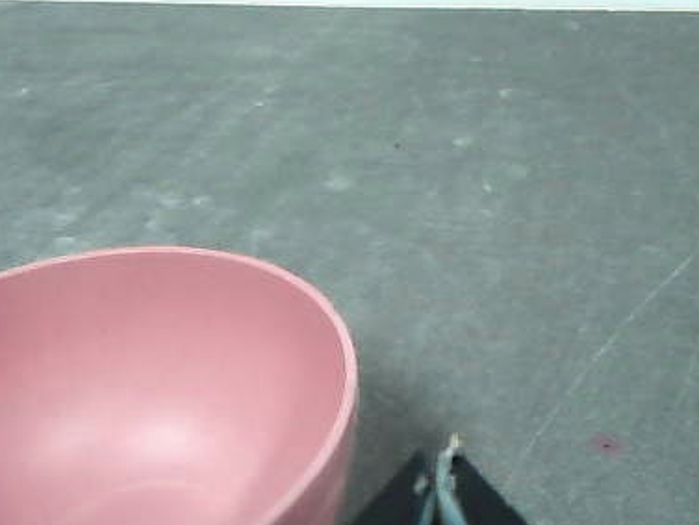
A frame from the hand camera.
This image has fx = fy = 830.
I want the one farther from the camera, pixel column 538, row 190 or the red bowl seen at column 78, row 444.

pixel column 538, row 190

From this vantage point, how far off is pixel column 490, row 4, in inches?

29.3 in

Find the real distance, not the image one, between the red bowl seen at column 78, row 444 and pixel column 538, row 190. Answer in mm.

271 mm

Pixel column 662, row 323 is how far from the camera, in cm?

34.1 cm

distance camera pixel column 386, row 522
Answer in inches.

4.0 in

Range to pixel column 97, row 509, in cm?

27.7 cm

